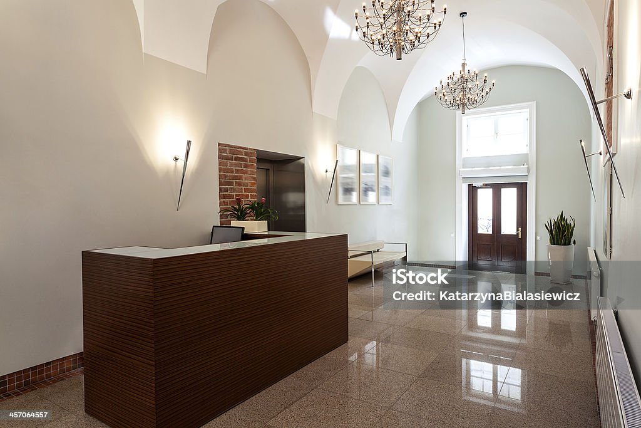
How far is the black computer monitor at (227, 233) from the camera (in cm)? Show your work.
Opposite edges: (211, 234), (243, 234)
Real size: about 36.1 cm
Size in the image = 243 - 211 = 32 px
Focal length: about 400 px
Distance = focal length * real size / size in the image = 400 * 36.1 / 32 = 451.2 cm
